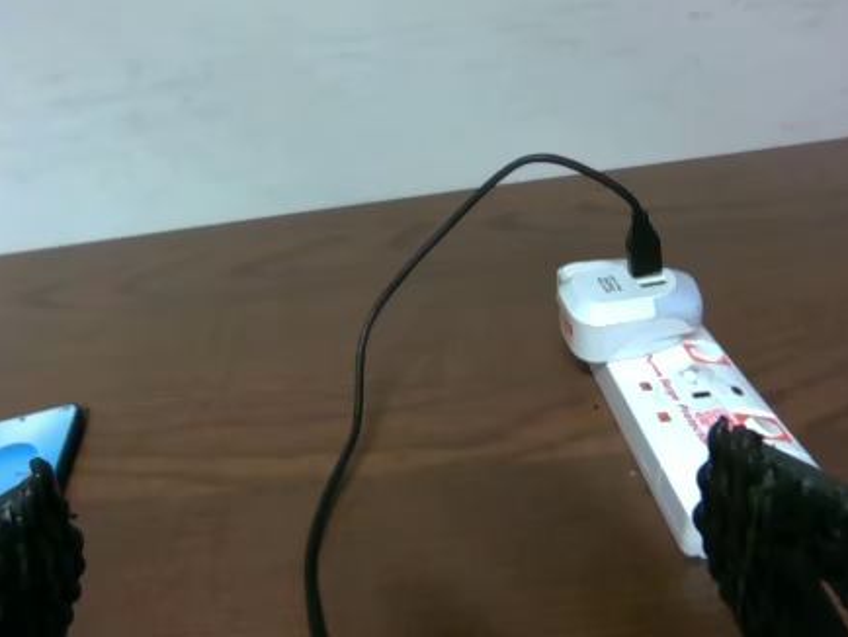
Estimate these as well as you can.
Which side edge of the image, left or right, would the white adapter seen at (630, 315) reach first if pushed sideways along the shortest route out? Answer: Right
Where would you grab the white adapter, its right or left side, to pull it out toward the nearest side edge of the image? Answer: Right
